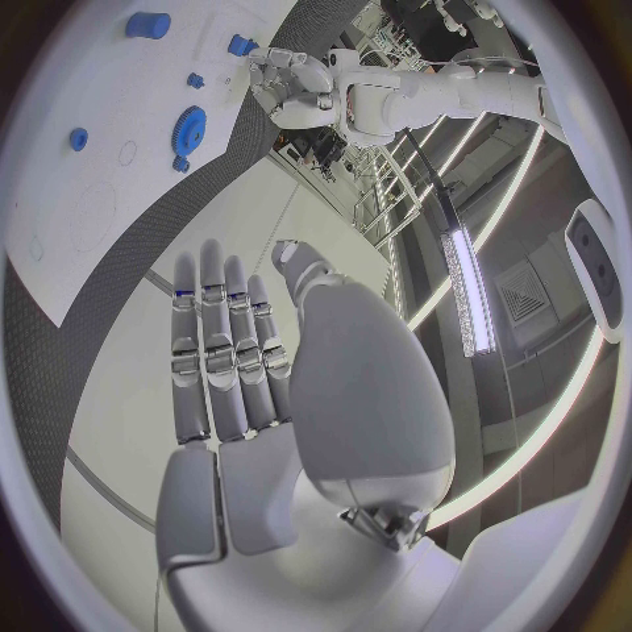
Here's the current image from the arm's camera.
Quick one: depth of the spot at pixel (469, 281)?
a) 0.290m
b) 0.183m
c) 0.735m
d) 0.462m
d)

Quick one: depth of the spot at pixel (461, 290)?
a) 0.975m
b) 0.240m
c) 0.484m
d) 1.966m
c)

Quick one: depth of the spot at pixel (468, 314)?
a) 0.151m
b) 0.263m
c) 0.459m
c)

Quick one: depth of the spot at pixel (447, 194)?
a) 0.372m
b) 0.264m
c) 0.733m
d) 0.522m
d)

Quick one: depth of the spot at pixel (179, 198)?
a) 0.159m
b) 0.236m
b)

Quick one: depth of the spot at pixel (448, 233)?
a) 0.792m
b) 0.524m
b)

